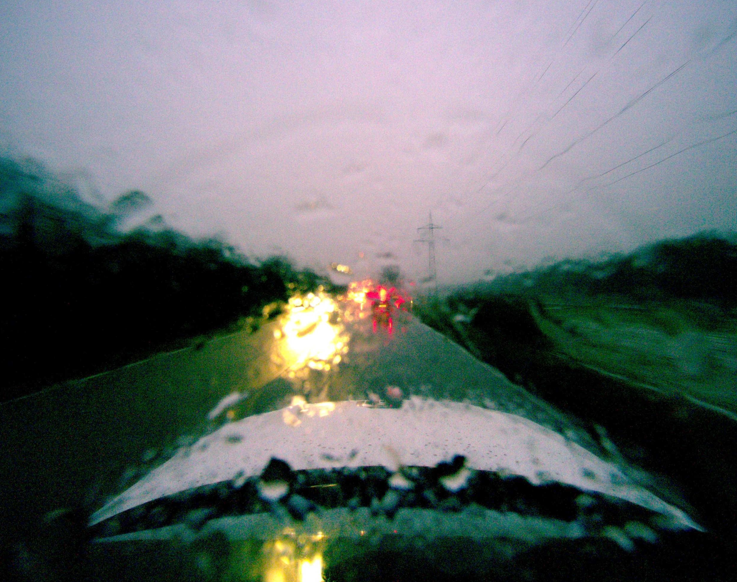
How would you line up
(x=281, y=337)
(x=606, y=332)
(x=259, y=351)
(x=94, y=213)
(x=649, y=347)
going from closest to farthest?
(x=259, y=351) → (x=281, y=337) → (x=94, y=213) → (x=649, y=347) → (x=606, y=332)

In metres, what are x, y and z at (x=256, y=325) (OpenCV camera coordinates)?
(-5.76, 1.75, 15.09)

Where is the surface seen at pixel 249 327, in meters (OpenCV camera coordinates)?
(-5.46, 1.67, 13.39)

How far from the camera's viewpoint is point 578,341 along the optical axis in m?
25.1

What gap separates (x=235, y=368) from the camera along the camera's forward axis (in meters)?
6.19

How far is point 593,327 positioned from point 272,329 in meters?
36.8

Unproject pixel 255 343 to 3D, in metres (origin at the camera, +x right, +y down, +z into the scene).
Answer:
(-3.49, 1.59, 9.00)

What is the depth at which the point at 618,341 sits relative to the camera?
24.1 m

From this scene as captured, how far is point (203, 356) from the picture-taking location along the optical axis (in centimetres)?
731

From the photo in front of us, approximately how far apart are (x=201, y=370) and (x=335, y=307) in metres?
11.2

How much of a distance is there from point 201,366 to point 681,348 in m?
30.6

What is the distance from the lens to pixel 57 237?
10794mm

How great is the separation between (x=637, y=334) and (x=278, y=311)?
35.3 meters

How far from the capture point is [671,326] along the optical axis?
104ft

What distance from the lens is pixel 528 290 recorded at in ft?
42.3

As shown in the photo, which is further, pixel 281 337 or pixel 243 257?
pixel 243 257

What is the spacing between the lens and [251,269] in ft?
83.6

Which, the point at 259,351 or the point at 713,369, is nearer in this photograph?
the point at 259,351

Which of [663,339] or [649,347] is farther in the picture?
[663,339]

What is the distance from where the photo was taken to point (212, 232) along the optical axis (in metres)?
20.1

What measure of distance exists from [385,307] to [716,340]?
27.9m

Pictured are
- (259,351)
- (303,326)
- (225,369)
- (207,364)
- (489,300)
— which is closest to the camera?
(225,369)

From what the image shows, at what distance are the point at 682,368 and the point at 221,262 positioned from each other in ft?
96.3
